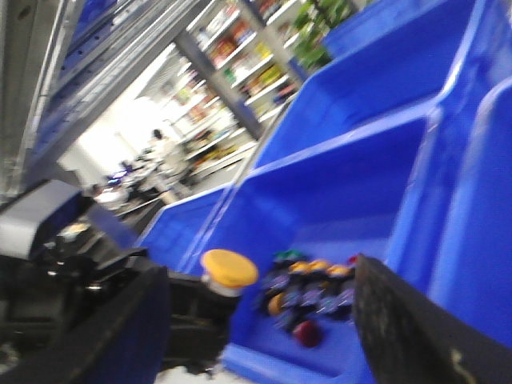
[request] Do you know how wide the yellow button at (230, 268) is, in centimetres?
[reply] Approximately 3.7 centimetres.
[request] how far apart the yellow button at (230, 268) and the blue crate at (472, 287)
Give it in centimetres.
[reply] Approximately 18.0 centimetres.
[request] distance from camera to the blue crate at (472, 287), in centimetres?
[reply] Approximately 29.0 centimetres.
